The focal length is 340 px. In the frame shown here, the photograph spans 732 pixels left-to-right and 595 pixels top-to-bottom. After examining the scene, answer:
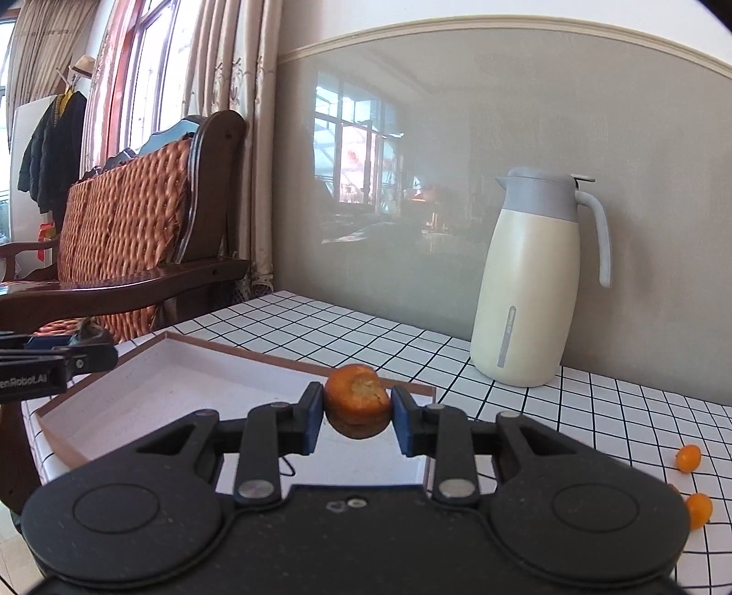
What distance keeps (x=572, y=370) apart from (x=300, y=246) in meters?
0.581

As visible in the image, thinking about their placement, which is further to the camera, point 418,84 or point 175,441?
point 418,84

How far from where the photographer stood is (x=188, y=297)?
2.055ft

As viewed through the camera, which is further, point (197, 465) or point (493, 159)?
point (493, 159)

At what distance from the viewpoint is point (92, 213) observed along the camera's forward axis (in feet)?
3.289

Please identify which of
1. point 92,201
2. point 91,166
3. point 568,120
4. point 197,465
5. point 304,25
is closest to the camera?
point 197,465

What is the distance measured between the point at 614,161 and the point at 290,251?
2.165 ft

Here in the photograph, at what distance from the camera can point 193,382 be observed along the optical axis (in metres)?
0.361

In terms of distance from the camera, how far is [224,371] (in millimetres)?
371

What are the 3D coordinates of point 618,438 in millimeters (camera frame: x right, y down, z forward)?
(296, 145, 283)

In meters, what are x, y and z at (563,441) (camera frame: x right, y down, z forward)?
(0.052, 0.033, 0.070)

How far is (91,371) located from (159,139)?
89.5cm

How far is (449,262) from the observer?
55.6cm

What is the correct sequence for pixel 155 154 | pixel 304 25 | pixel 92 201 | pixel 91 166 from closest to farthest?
pixel 304 25 → pixel 155 154 → pixel 92 201 → pixel 91 166

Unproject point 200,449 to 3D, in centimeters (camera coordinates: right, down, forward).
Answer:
(-3.6, 3.2, 6.9)

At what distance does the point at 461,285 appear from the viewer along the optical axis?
0.554 metres

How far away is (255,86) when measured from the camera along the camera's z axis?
24.68 inches

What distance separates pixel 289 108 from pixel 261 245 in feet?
1.054

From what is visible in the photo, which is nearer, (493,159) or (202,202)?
(493,159)

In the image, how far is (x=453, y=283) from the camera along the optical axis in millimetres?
560

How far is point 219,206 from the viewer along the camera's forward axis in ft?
2.196

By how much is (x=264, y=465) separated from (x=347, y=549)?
1.13 inches

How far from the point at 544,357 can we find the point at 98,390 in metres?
0.517
